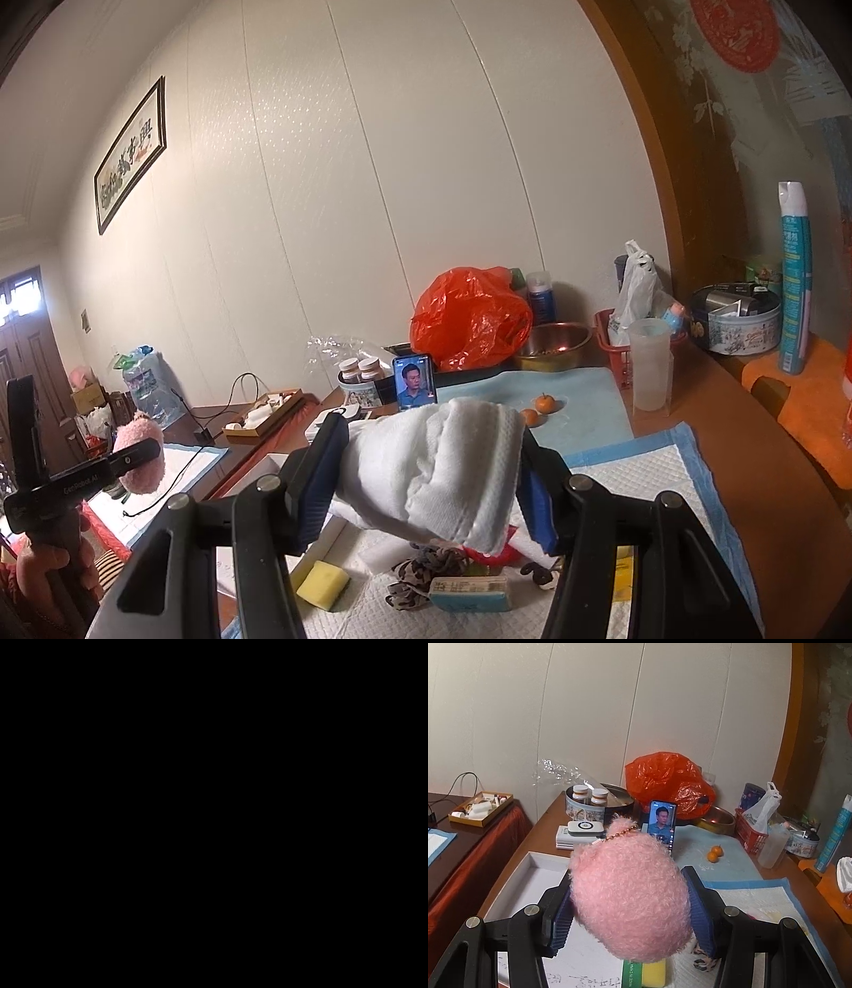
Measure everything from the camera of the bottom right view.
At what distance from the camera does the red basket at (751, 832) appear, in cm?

Approximately 66.9 centimetres.

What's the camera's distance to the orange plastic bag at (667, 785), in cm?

Approximately 69.8 centimetres.

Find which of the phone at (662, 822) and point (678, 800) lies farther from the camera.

Point (678, 800).

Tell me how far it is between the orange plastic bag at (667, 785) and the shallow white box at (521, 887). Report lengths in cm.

Approximately 53.6 centimetres.

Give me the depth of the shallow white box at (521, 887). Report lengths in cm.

Approximately 37.8 centimetres.

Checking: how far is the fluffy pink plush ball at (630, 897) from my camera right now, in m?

Approximately 0.084 metres.

